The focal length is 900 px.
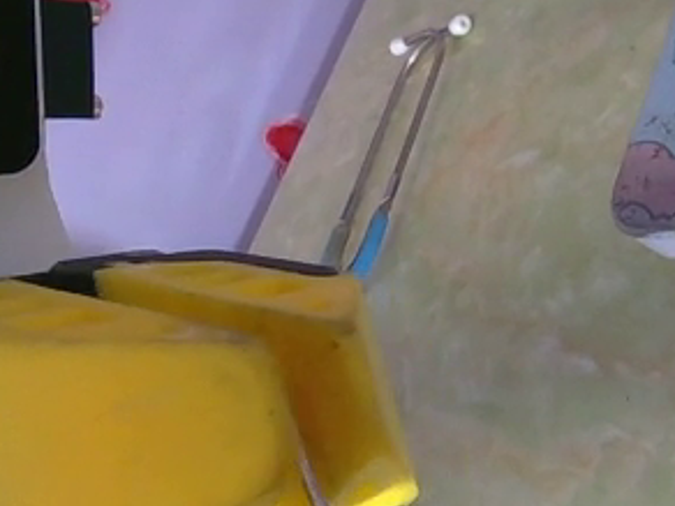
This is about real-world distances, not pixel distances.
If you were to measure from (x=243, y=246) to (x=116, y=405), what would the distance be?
2.204ft

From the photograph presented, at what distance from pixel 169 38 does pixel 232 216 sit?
150 millimetres

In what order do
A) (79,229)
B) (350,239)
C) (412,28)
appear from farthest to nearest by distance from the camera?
(79,229)
(412,28)
(350,239)

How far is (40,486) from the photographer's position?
87 mm

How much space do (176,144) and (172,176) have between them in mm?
26

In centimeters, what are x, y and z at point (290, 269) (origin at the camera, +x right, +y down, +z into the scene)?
(-0.7, 0.2, 13.7)

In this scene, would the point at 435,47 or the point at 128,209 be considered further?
the point at 128,209

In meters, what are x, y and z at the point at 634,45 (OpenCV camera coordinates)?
(0.124, -0.086, 0.373)

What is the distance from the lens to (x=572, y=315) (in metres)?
0.334

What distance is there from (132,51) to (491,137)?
1.212 ft

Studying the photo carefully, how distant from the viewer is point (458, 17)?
0.513 meters

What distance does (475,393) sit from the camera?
0.365 metres

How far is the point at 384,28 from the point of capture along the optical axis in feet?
2.062

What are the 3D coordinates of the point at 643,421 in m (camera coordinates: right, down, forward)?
(0.098, 0.054, 0.282)

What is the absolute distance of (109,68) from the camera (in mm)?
703

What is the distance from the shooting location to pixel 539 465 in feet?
1.032

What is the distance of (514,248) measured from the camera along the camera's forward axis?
0.384 m

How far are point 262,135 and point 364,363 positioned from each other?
67.3 cm

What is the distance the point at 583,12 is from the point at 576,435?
8.25 inches

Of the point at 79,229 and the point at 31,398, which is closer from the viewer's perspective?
the point at 31,398

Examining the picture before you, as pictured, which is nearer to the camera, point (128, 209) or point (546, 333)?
point (546, 333)

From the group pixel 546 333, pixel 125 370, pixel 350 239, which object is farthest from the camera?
pixel 350 239

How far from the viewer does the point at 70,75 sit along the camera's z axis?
6.69 inches
